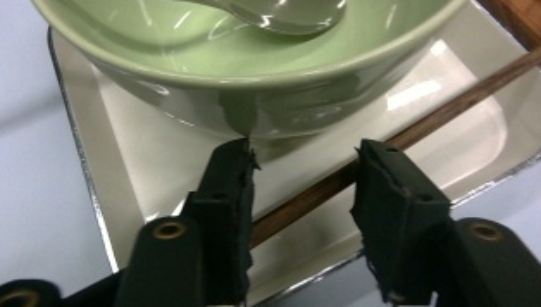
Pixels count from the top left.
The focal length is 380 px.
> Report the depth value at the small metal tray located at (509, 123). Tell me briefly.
I'd estimate 132 mm.
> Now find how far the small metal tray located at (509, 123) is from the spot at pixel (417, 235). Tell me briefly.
That's roughly 90 mm.
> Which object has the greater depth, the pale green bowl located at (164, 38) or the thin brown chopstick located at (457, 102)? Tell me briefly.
The pale green bowl is deeper.
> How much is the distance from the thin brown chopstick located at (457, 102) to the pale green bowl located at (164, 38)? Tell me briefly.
Straight line: 106 mm.
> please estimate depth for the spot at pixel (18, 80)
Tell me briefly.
About 162 mm from the camera.
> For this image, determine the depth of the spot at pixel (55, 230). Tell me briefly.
Depth: 132 mm.
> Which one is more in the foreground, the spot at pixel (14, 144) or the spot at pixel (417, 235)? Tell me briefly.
The spot at pixel (417, 235), it seems.
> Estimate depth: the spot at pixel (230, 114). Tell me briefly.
The camera is 85 mm from the spot at pixel (230, 114).
